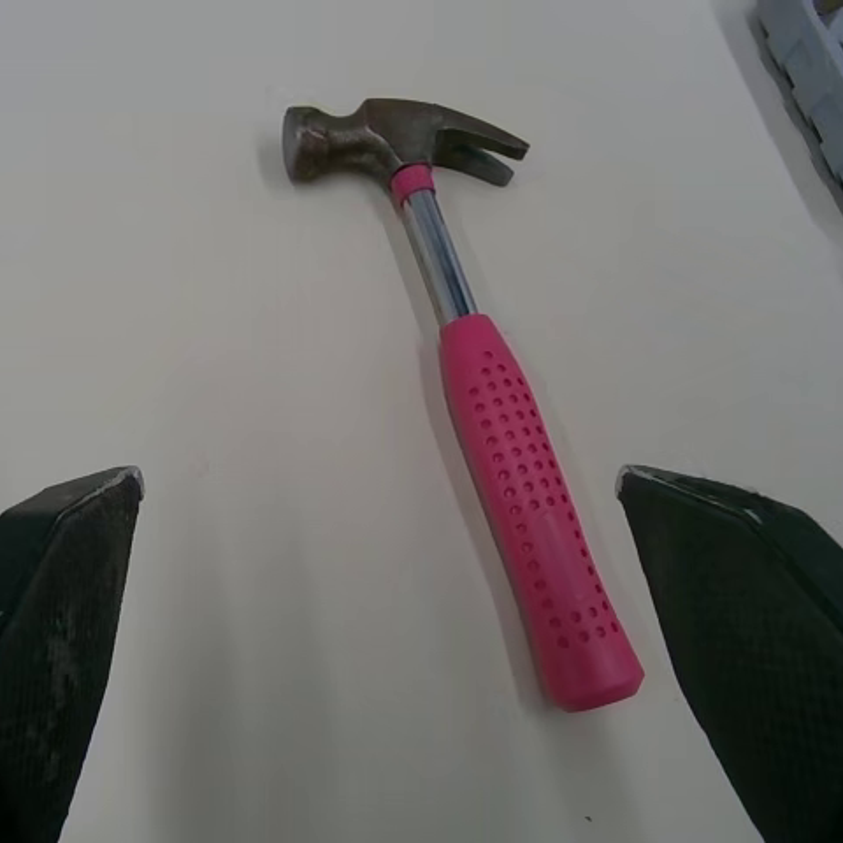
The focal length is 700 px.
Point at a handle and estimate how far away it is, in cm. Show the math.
Pixel: (589, 666)
Endpoints: (451, 321), (603, 703)
Size in pixels = √((603 − 451)² + (703 − 321)²) = 411 px
Physical size ≈ 10.3 cm
Distance from the camera = focal length × physical size ÷ size in pixels = 700 × 10.3 ÷ 411 = 17.5 cm
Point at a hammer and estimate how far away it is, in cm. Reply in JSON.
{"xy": [389, 141], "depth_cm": 20.7}
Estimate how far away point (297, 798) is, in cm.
15.6
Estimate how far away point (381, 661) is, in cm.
16.9
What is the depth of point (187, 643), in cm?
16.2
